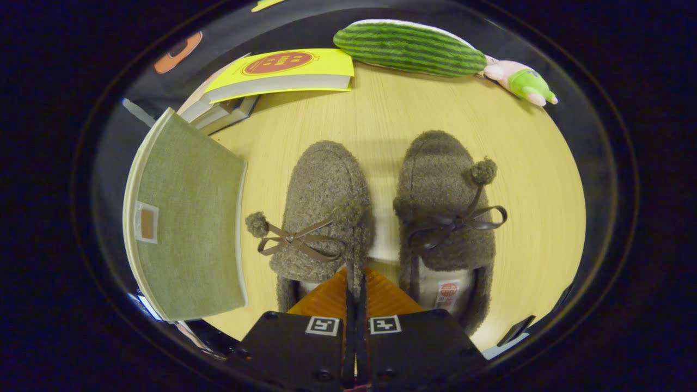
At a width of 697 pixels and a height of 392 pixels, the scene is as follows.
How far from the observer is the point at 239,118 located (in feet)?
0.907

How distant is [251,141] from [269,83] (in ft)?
0.395

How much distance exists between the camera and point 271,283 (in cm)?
18.1

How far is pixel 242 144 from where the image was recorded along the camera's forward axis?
0.822 ft

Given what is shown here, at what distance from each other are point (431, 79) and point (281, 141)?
0.988 ft

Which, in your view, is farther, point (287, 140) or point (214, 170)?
point (287, 140)

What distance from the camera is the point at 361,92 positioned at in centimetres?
24.3

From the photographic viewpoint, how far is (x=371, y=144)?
204 millimetres

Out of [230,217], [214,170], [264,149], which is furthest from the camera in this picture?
[264,149]

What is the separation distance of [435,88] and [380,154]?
0.661 ft

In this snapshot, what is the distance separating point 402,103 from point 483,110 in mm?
152

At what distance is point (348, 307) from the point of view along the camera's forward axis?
0.083 metres

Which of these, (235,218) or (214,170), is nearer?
(214,170)

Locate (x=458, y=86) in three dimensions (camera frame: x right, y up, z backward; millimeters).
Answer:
(200, 245, -217)

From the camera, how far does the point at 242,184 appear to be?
225mm

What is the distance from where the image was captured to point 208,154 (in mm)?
159

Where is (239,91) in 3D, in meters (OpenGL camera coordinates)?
(-0.194, 0.208, -0.191)

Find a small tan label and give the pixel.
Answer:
(148,224)
